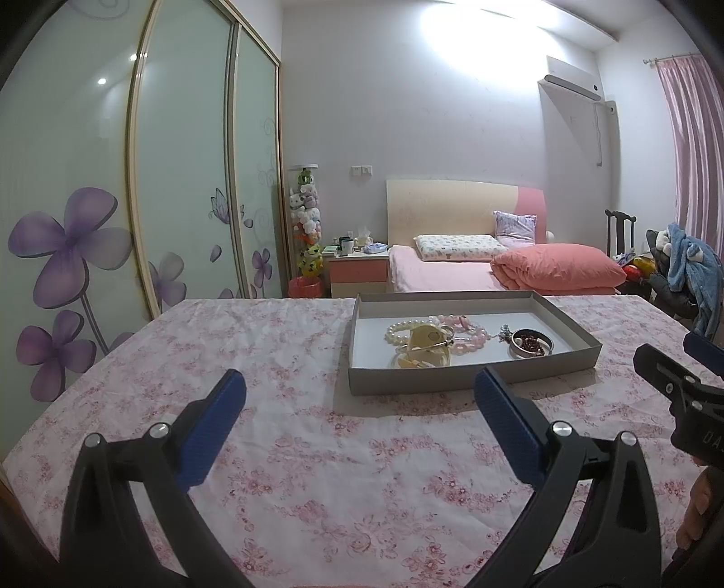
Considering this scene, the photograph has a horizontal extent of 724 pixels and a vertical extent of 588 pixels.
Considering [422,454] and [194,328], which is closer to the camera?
[422,454]

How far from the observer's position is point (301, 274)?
227.0 cm

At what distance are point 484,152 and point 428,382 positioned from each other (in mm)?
2397

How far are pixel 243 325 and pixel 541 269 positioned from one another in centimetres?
124.0

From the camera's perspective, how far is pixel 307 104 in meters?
1.940

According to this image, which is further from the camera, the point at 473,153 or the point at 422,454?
the point at 473,153

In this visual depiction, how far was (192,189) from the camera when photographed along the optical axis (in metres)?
1.045

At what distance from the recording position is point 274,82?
177.6 centimetres

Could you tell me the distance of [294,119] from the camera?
1.990 m

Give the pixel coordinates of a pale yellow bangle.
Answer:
(422, 350)

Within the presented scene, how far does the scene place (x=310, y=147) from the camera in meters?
2.077

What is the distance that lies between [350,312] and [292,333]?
0.364 feet

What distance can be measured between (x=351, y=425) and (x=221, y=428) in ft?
0.594

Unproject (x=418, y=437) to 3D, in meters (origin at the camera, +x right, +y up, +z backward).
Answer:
(0.050, -0.125, -0.218)

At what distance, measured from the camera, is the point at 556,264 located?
1.096 metres

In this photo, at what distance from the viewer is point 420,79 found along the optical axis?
5.952ft

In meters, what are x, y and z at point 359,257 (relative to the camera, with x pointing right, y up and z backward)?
(-0.019, 0.274, -2.023)

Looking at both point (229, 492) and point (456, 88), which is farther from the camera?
point (456, 88)
